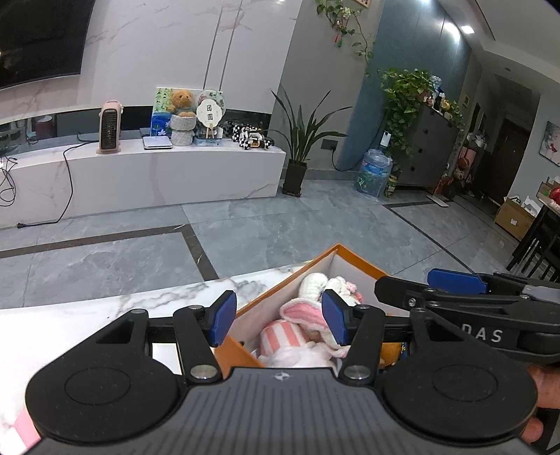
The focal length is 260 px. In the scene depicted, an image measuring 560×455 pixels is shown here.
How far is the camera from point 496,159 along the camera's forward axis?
12.874 ft

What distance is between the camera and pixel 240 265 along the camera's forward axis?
106.6cm

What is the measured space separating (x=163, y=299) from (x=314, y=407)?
0.34 metres

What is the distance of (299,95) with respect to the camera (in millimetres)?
1631

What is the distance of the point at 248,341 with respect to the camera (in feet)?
0.88

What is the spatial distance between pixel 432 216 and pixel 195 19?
2.51 metres

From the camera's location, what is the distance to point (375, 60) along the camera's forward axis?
5.669 feet

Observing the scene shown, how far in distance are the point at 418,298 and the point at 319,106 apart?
6.310ft

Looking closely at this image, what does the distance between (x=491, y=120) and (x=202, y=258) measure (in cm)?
588.8

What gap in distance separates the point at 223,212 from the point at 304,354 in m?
1.21

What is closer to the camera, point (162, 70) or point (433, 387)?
point (433, 387)

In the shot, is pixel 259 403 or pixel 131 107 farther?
pixel 131 107

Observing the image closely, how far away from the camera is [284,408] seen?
49 mm

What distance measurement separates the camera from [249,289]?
398 mm

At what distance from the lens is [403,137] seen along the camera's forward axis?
2084mm

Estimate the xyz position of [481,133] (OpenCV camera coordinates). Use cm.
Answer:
(390.0, -195.7, 371.1)

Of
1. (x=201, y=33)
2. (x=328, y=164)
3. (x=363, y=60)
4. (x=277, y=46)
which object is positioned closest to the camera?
(x=201, y=33)

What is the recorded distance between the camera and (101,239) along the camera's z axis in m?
0.95

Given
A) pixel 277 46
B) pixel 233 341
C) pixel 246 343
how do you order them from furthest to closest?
1. pixel 277 46
2. pixel 246 343
3. pixel 233 341

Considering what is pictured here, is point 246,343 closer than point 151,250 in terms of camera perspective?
Yes

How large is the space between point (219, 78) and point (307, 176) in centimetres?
109.8

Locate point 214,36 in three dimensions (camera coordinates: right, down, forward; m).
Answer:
(-0.369, -1.089, 1.106)

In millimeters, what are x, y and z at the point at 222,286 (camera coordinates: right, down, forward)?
(-90, 81, 390)
